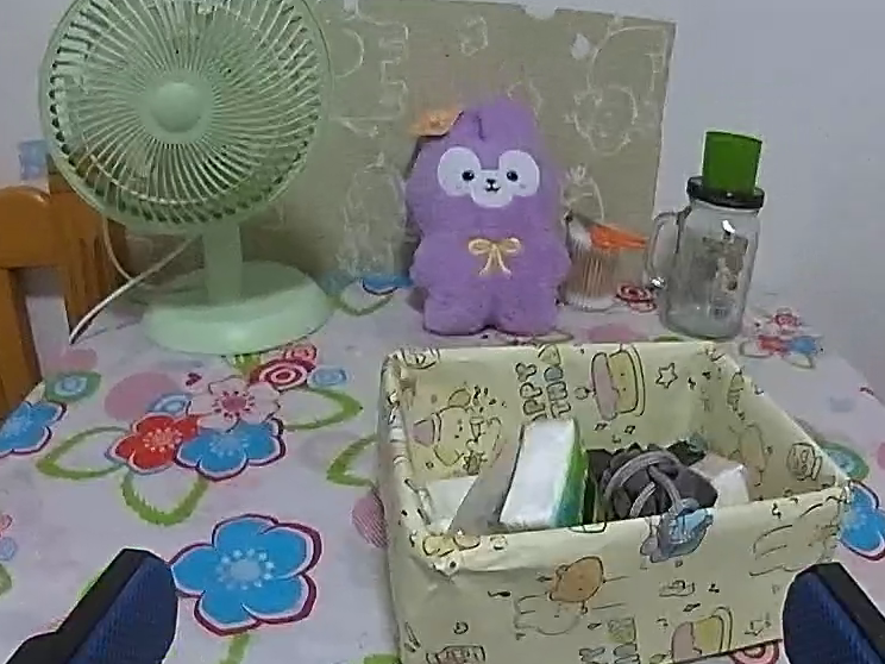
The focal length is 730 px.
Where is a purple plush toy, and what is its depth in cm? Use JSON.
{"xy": [484, 183], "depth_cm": 63.5}
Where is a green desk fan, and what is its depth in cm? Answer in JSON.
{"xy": [187, 71], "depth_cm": 44.5}
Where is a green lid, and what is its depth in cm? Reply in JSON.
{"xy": [729, 162], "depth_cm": 60.3}
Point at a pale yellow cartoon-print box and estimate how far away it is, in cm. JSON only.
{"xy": [512, 608], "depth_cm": 26.8}
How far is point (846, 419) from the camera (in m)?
0.539
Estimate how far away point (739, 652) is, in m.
0.328
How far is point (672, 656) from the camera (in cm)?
31.0
